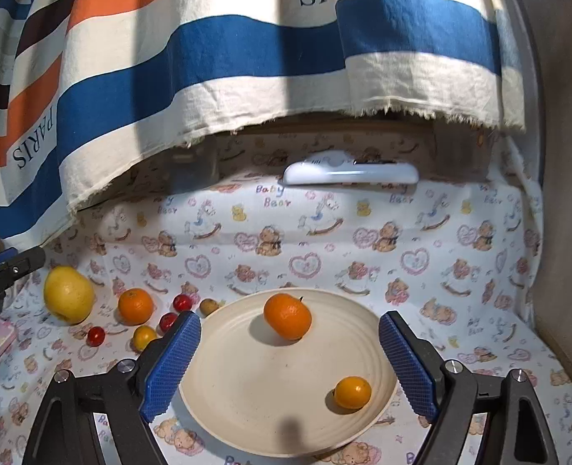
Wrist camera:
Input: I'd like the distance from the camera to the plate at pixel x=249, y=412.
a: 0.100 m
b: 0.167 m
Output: b: 0.167 m
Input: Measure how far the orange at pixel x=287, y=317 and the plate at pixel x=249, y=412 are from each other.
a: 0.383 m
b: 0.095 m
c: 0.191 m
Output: b: 0.095 m
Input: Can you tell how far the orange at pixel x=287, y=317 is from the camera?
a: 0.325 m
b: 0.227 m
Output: b: 0.227 m
